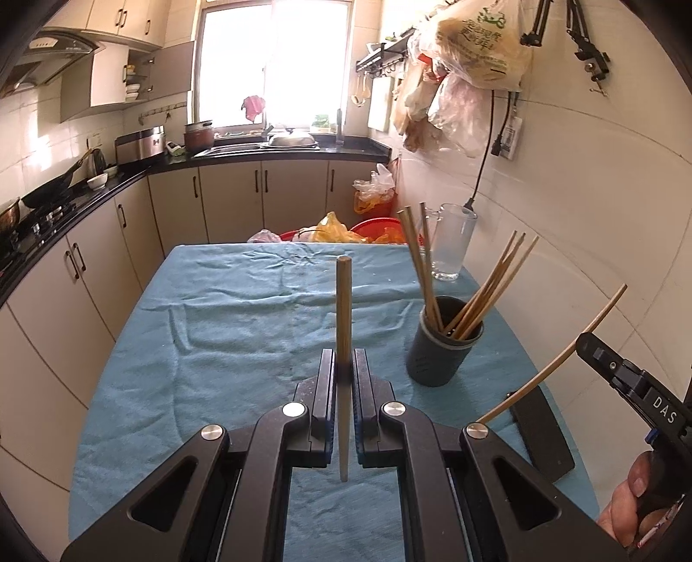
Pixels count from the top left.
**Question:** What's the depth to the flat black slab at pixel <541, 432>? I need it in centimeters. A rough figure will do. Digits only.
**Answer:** 25

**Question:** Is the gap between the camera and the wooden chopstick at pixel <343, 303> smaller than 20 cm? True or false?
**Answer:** true

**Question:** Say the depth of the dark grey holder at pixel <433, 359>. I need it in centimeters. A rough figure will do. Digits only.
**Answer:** 30

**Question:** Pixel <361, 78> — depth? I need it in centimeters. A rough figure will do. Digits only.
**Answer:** 139

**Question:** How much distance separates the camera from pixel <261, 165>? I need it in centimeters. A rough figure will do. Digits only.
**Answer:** 128

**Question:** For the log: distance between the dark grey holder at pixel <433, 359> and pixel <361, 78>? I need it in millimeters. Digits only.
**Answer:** 1857

